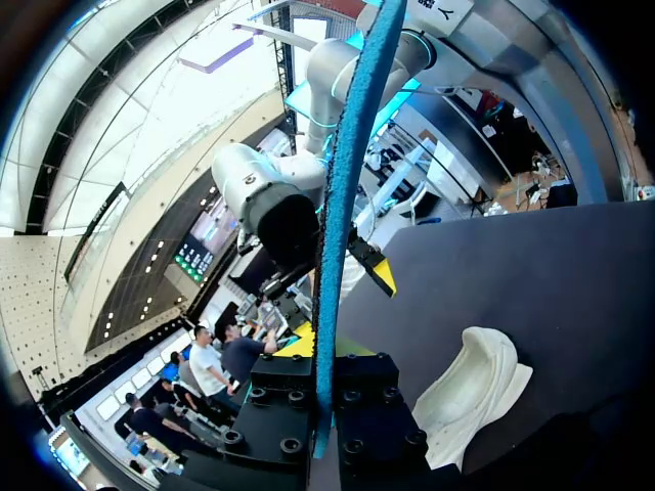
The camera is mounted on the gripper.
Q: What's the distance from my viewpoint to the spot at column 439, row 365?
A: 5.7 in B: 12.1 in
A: B
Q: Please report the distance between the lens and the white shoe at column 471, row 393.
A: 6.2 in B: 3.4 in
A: A
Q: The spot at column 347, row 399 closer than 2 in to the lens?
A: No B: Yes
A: A
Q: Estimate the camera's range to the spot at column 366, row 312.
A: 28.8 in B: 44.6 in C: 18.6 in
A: A
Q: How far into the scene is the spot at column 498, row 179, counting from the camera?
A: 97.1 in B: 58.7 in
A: B
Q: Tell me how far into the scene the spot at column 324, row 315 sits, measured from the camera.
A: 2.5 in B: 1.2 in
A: A
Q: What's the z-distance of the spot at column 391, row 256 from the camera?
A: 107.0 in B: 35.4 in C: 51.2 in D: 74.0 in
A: B
